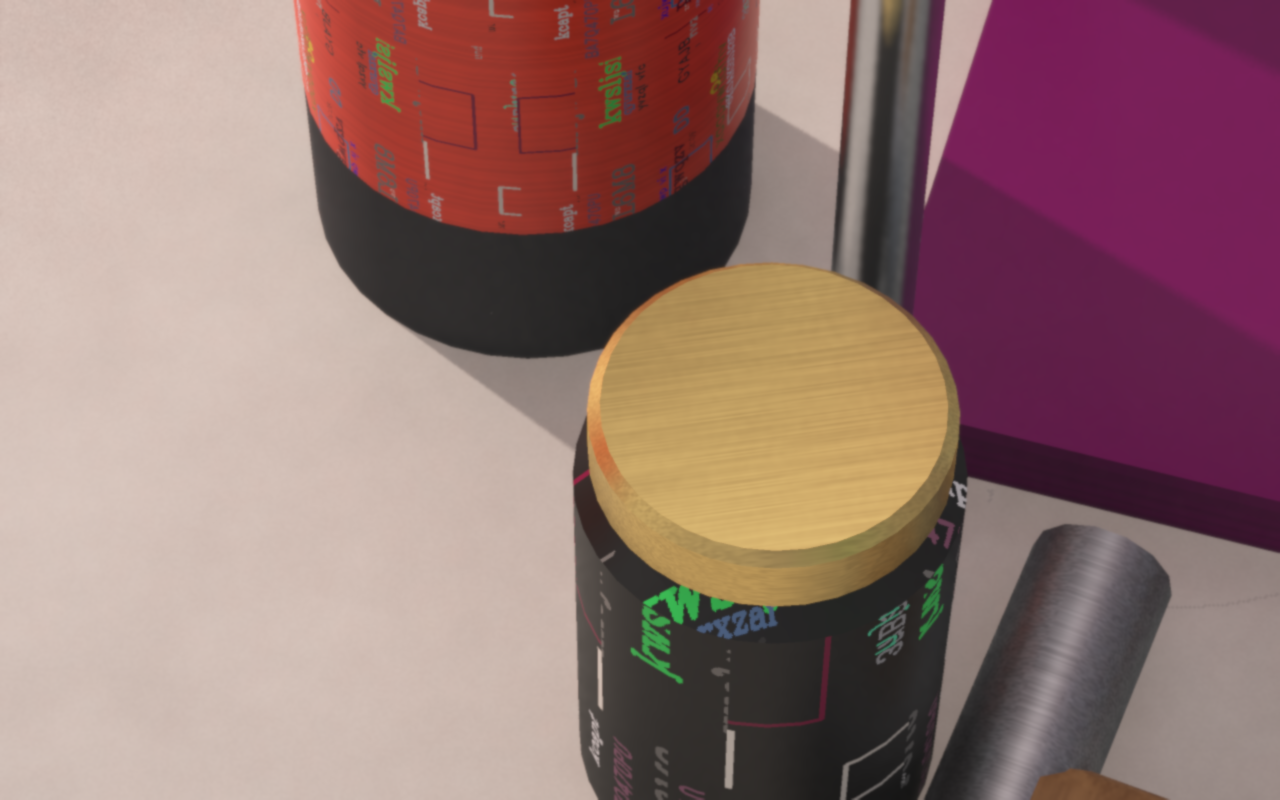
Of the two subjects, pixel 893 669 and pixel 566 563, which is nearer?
pixel 893 669

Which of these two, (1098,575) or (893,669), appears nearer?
(893,669)

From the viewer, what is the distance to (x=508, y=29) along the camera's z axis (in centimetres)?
63.9

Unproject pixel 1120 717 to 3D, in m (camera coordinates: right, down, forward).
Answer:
(0.086, 0.057, 0.657)

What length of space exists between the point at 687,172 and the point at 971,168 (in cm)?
6.6

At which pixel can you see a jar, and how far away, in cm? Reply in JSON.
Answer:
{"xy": [766, 543], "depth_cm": 56.6}

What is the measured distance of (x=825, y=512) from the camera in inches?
22.40

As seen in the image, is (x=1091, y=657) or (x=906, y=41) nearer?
(x=906, y=41)

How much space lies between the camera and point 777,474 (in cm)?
57.3

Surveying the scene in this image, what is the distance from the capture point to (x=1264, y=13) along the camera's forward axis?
74.8cm

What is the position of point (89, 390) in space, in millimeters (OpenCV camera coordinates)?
(-107, -2, 715)

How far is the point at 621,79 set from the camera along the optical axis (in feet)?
2.152

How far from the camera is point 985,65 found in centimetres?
74.1

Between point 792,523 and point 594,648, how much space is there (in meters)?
0.061

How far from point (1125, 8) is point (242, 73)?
182 millimetres

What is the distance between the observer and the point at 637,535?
0.575 metres

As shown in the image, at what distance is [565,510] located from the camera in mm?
699

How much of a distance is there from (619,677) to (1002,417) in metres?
0.117
